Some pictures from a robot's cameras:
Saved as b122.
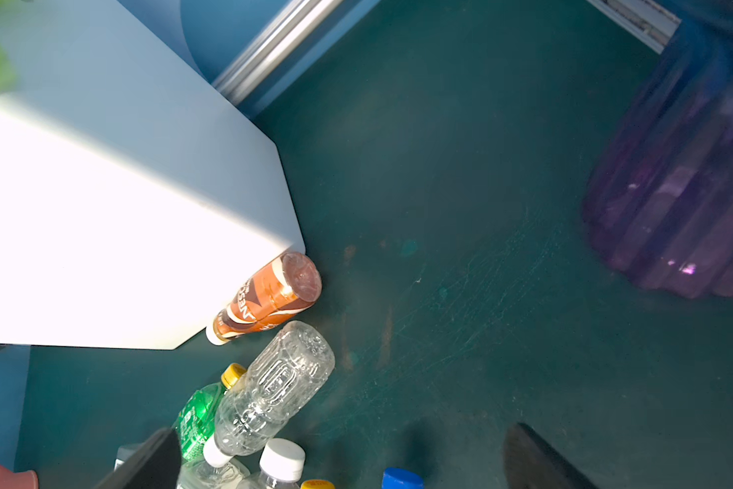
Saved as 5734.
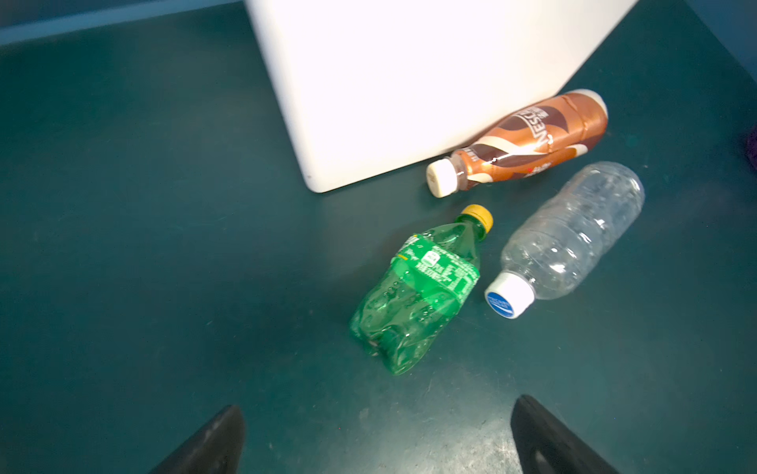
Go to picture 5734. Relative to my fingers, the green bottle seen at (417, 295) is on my right.
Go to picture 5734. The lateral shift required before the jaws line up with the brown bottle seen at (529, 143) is 14.0 cm right.
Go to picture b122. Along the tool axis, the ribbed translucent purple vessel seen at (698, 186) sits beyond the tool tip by 6.7 cm.
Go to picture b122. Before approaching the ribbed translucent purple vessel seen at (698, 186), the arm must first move 14.8 cm right and 5.0 cm up.
